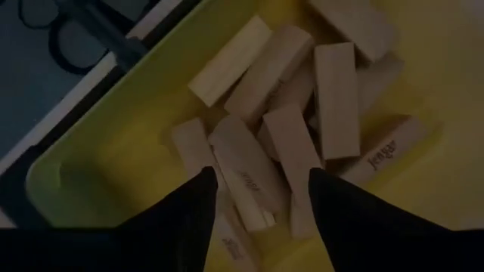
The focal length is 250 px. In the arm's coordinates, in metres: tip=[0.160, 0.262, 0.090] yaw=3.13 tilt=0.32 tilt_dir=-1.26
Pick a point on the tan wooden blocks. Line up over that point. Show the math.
Tan wooden blocks: pixel (287, 90)
Where the gripper would land: (267, 160)
Error right in the image: about 0.013 m
Error up in the image: about 0.049 m
Image right, in the arm's axes = (cos(yaw), sin(yaw)) = (cos(3.13), sin(3.13)) = (-1.000, 0.012)
Image up, in the arm's axes = (-sin(yaw), cos(yaw)) = (-0.012, -1.000)
Move = error right * image right + error up * image up = 0.013 * (-1.000, 0.012) + 0.049 * (-0.012, -1.000) = (-0.014, -0.049) m
Goal = tip + move = (0.160, 0.262) + (-0.014, -0.049) = (0.146, 0.213) m
Length of the move = sqrt((-0.014)^2 + (-0.049)^2) = 0.051 m
Already lined up (within 0.02 m)? 0.051 >= 0.02, so no
